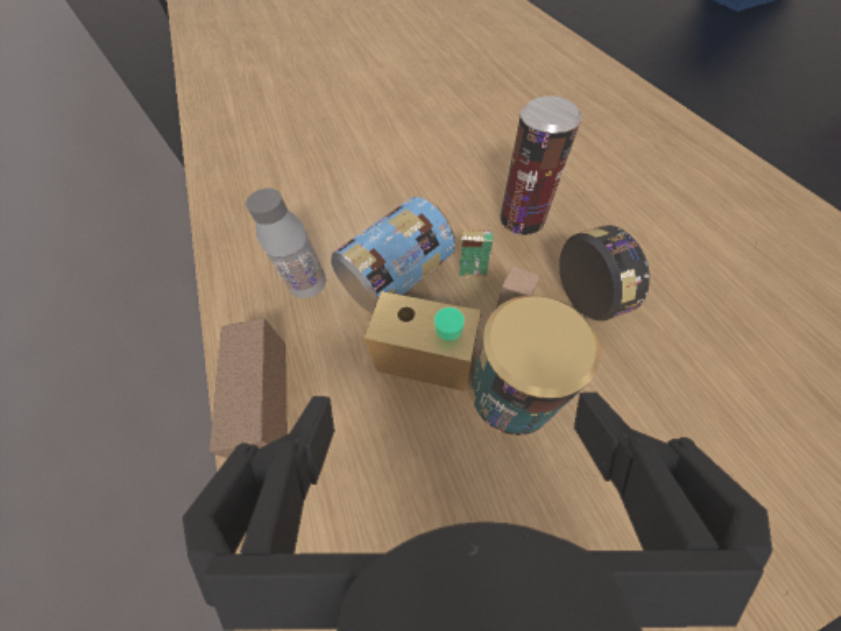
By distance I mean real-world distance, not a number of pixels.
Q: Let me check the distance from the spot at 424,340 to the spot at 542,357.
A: 91mm
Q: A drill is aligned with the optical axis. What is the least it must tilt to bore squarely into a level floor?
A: 31°
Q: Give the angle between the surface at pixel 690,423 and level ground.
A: 0°
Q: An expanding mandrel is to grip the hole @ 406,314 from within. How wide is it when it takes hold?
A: 15mm
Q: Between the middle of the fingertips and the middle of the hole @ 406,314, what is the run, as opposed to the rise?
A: 108mm
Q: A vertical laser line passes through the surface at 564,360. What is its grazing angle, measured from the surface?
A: 90°
